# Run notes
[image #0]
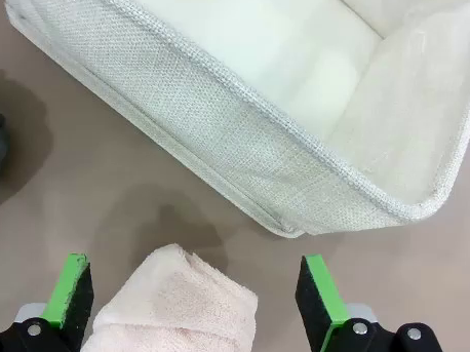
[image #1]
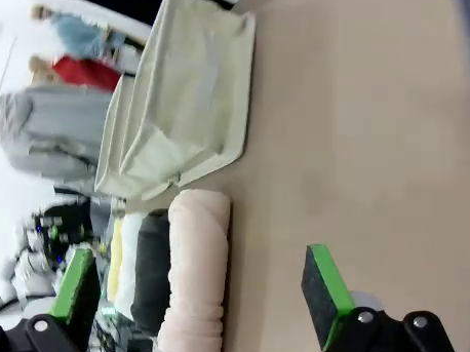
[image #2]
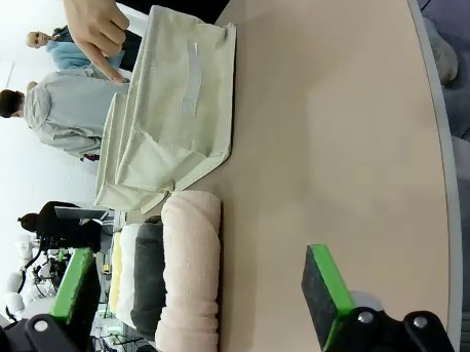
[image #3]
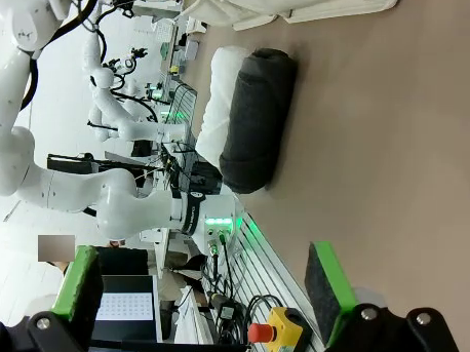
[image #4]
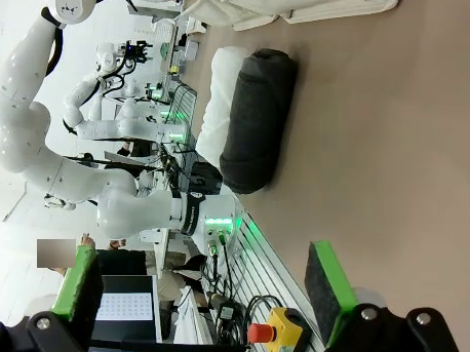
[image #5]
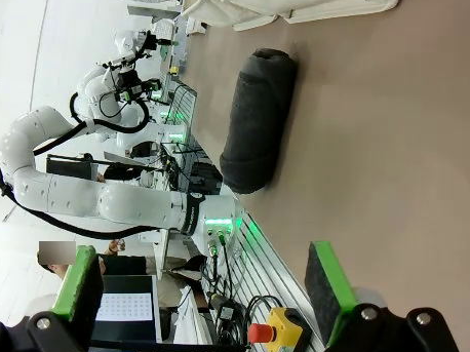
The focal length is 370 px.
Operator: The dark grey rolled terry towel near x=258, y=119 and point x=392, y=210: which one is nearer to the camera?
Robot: Of the dark grey rolled terry towel near x=258, y=119 and point x=392, y=210, the one in front from the camera's view is point x=392, y=210.
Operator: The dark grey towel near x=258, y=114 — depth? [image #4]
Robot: The z-distance from the camera to the dark grey towel near x=258, y=114 is 0.505 m.
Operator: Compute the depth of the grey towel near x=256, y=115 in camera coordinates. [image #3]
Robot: The grey towel near x=256, y=115 has a depth from the camera of 0.505 m.
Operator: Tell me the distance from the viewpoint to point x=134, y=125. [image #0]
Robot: The range from the camera to point x=134, y=125 is 0.237 m.
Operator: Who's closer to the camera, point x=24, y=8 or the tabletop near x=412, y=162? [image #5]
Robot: Comparing point x=24, y=8 and the tabletop near x=412, y=162, the smaller distance from the camera belongs to the tabletop near x=412, y=162.
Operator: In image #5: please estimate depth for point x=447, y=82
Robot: The estimated depth of point x=447, y=82 from the camera is 0.256 m.
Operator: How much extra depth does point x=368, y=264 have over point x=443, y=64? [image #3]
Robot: Subtracting the depth of point x=443, y=64 from that of point x=368, y=264 gives 0.070 m.
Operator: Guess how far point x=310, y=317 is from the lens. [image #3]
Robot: Point x=310, y=317 lies at roughly 0.659 m from the camera.
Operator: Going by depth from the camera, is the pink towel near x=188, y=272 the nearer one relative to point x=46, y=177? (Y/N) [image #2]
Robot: Y.
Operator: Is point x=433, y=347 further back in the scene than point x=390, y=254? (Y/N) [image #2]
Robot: N.
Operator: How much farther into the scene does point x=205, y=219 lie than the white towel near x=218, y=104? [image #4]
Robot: The difference in camera distance, point x=205, y=219 minus the white towel near x=218, y=104, is 0.383 m.
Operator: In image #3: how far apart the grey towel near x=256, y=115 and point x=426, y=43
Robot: The 3D distance between the grey towel near x=256, y=115 and point x=426, y=43 comes to 0.268 m.
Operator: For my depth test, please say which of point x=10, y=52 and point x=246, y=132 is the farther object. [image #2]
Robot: Of point x=10, y=52 and point x=246, y=132, the more remote from the camera is point x=10, y=52.
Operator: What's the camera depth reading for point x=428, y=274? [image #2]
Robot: Relative to the camera, point x=428, y=274 sits at a depth of 0.197 m.
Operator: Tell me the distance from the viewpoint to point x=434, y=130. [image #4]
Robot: Point x=434, y=130 appears at a camera distance of 0.268 m.
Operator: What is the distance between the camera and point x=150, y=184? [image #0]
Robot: In camera coordinates, point x=150, y=184 has a depth of 0.237 m.
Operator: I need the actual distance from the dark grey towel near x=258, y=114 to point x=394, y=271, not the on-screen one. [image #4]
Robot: A straight line from the dark grey towel near x=258, y=114 to point x=394, y=271 would be 0.290 m long.
